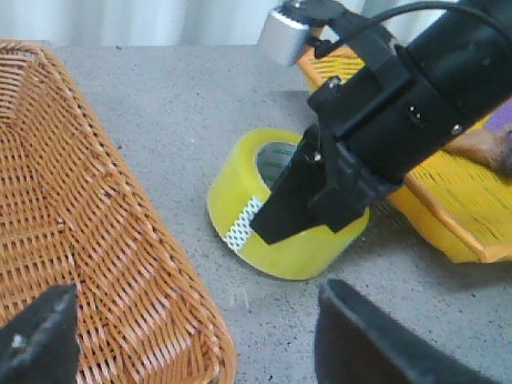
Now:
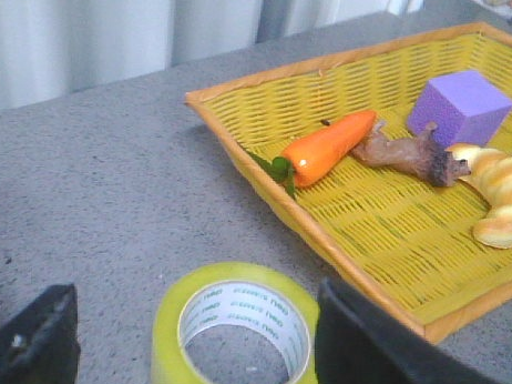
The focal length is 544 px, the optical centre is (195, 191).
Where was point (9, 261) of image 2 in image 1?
[119, 147]
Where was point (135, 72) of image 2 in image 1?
[238, 45]
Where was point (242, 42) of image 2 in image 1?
hidden
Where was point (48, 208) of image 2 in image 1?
[154, 119]
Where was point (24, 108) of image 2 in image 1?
[142, 47]
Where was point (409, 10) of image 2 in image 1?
hidden
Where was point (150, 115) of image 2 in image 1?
[248, 75]
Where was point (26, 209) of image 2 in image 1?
[136, 116]
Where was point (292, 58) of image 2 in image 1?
hidden
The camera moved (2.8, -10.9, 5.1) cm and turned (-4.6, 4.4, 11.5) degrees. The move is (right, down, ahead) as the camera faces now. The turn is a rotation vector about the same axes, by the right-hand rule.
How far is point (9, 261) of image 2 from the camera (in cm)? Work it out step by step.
In image 1: (119, 147)
Lens distortion: small
With the camera's turn undone = (119, 147) rotated by (4.6, -4.4, -11.5) degrees = (63, 123)
Shift in y = 123 − 261 = -138 px
Pixels from centre = 123 − 191 = -68 px
Depth = (focal length × move down − pixels from centre × move ahead) ÷ shift = (544 × (-10.9) − (-68) × 5.1) ÷ (-138) = (-5929.6 − (-346.8)) ÷ (-138) = -5582.8 ÷ (-138) = 40.5 cm
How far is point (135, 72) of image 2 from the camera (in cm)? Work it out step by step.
In image 1: (238, 45)
Lens distortion: small
With the camera's turn undone = (238, 45) rotated by (4.6, -4.4, -11.5) degrees = (162, -4)
Shift in y = -4 − 72 = -76 px
Pixels from centre = -4 − 191 = -195 px
Depth = (focal length × move down − pixels from centre × move ahead) ÷ shift = (544 × (-10.9) − (-195) × 5.1) ÷ (-76) = (-5929.6 − (-994.5)) ÷ (-76) = -4935.1 ÷ (-76) = 64.9 cm
